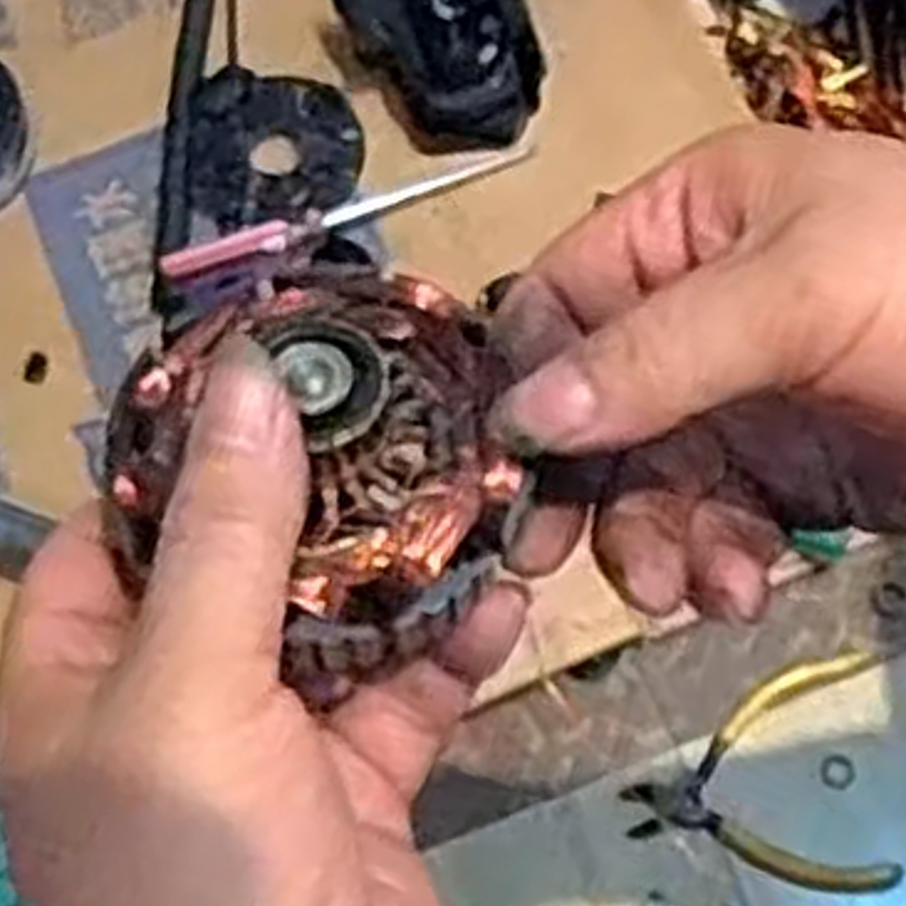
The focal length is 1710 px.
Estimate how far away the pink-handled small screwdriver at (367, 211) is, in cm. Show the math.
Opposite edges: (158, 268), (531, 153)
True size across the view ~ 19.9 cm
Size in pixels = sqrt((531 - 158)**2 + (268 - 153)**2) = 390 px
Depth = focal length * true size / size in pixels = 1710 * 19.9 / 390 = 87.3 cm
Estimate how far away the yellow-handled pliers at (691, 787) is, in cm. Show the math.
Opposite edges: (626, 834), (879, 657)
True size across the view ~ 13.4 cm
Size in pixels = sqrt((879 - 626)**2 + (834 - 657)**2) = 309 px
Depth = focal length * true size / size in pixels = 1710 * 13.4 / 309 = 74.2 cm
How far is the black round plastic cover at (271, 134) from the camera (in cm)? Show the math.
Opposite edges: (187, 149), (366, 149)
True size across the view ~ 9.4 cm
Size in pixels = 366 - 187 = 179 px
Depth = focal length * true size / size in pixels = 1710 * 9.4 / 179 = 89.8 cm
